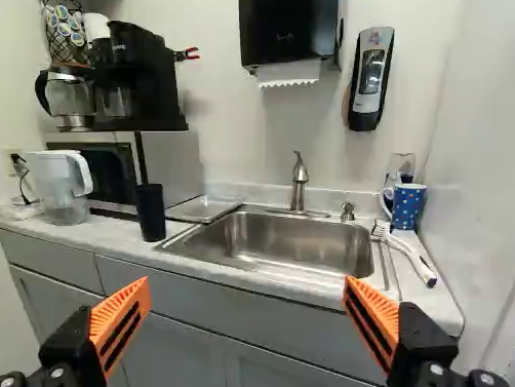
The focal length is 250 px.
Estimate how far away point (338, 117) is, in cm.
89.1
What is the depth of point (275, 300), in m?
0.55
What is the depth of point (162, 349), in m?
0.79
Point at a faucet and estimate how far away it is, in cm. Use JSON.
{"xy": [300, 175], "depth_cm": 95.7}
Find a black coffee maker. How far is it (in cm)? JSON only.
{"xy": [133, 64], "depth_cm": 78.6}
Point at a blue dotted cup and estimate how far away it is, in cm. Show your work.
Position in the image: (409, 195)
Opposite edges: (406, 229), (411, 183)
Size in pixels = √((411 − 406)² + (229 − 183)²) = 46 px
Physical size ≈ 14.5 cm
Distance from the camera = focal length × physical size / size in pixels = 250 × 14.5 / 46 = 78.8 cm
